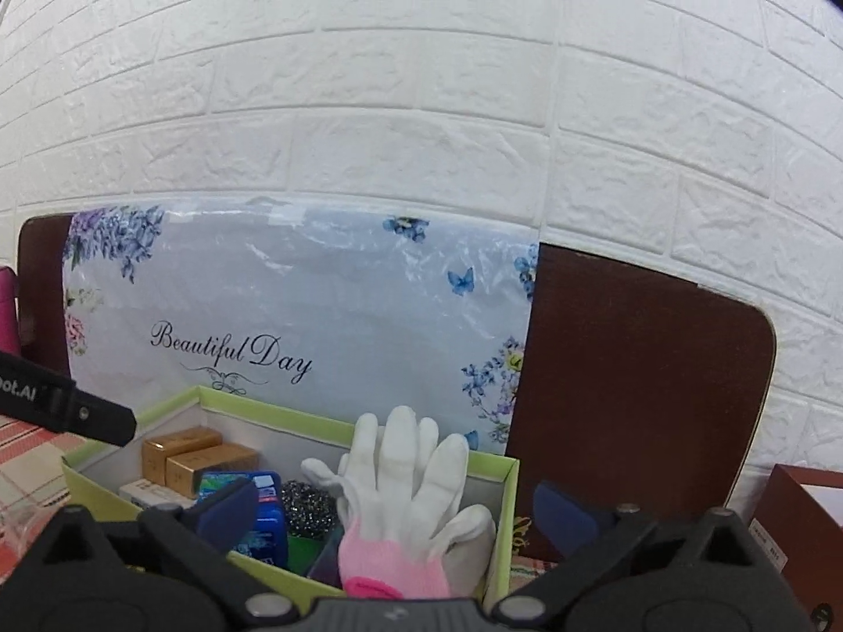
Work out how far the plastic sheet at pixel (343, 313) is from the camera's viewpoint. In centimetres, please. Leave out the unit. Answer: 31.4
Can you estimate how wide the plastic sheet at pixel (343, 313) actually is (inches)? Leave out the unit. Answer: 6.4
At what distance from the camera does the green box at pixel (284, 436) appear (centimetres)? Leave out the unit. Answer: 34.2
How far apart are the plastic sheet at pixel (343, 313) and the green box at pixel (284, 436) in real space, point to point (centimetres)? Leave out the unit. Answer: 11.2
